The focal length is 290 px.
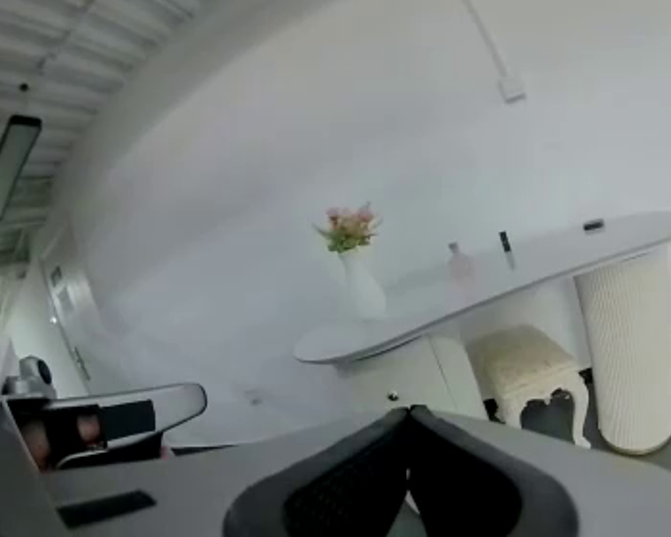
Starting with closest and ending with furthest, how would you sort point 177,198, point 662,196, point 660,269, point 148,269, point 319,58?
point 660,269 → point 662,196 → point 319,58 → point 177,198 → point 148,269

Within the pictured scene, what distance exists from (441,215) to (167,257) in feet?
4.994

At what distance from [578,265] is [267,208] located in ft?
4.042

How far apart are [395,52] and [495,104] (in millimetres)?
468

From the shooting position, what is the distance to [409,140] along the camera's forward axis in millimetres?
1054

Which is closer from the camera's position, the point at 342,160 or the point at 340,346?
the point at 340,346

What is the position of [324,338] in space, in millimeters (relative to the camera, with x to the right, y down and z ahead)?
(-32, 191, 794)

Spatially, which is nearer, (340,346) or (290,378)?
(340,346)

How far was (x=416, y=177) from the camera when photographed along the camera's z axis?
1066 mm

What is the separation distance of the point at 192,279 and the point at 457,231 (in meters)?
1.394

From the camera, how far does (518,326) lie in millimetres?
981

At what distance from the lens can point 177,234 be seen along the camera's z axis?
63.12 inches

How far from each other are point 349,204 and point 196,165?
890 mm

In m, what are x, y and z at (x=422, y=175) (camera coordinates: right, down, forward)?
(0.329, -0.366, 1.056)

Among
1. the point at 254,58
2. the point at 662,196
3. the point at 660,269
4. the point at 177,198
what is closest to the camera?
the point at 660,269

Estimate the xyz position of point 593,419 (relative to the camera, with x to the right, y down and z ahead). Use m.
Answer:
(0.928, 0.595, 0.737)

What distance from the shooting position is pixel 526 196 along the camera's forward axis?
0.911 meters

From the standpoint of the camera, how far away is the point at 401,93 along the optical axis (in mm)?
1031

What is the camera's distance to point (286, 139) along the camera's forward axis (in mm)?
1257

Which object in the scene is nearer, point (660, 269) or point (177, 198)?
point (660, 269)

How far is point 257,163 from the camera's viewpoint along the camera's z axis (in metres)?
1.333

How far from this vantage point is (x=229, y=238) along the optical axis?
57.52 inches

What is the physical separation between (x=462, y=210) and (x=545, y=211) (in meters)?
0.327
